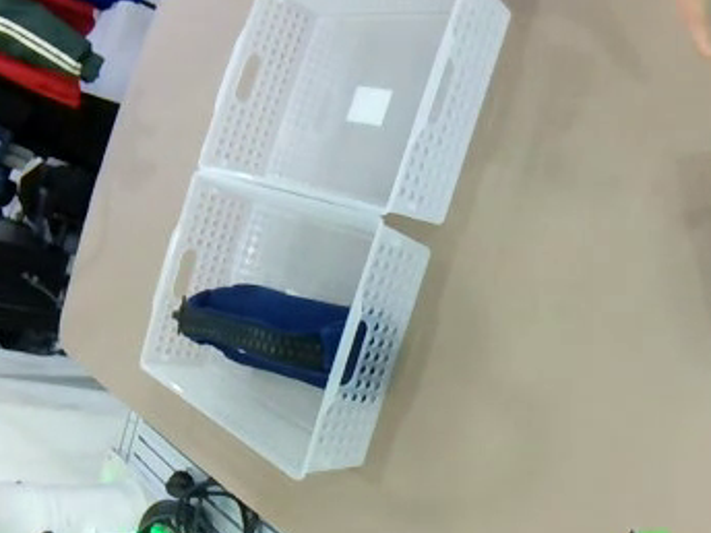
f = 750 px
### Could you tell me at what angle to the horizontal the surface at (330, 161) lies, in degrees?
0

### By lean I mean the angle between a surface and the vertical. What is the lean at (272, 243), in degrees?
88

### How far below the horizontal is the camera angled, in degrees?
43

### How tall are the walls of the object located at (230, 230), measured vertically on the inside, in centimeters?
7.1

